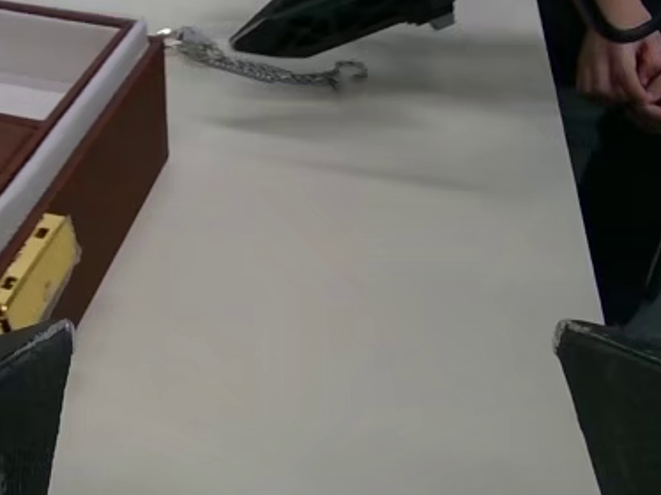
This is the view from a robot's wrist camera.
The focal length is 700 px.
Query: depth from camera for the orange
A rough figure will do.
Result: Not in the image.
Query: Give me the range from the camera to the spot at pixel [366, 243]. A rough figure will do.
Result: 0.25 m.
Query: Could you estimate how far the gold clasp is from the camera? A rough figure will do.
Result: 0.15 m.
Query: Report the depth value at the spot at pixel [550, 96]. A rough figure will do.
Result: 0.33 m.
